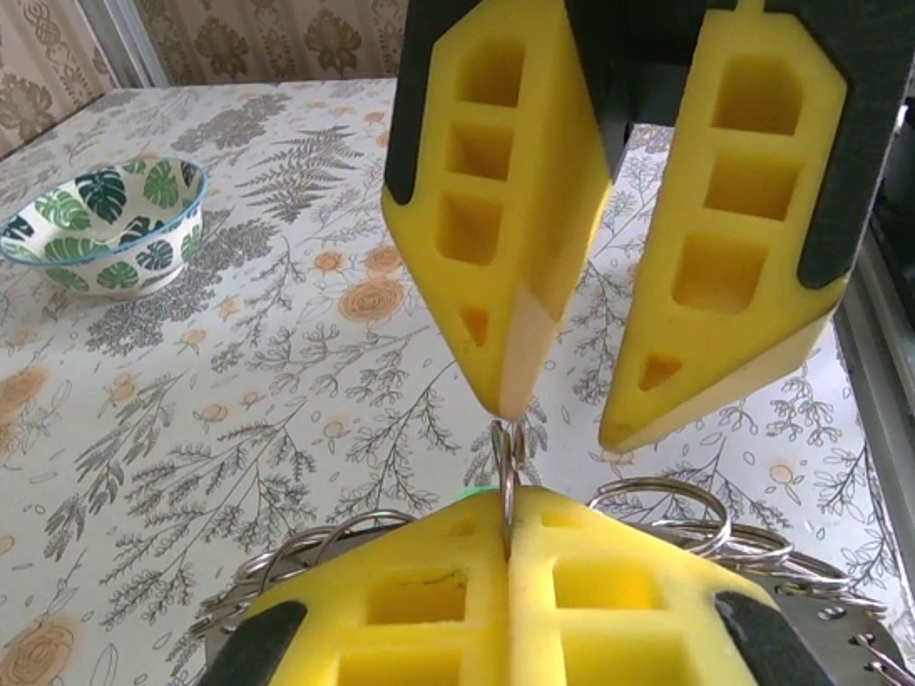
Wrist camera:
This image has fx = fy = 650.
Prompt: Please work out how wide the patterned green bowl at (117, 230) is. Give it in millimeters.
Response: I'd estimate 118 mm.

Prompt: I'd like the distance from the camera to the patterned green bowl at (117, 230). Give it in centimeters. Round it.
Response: That's 45 cm.

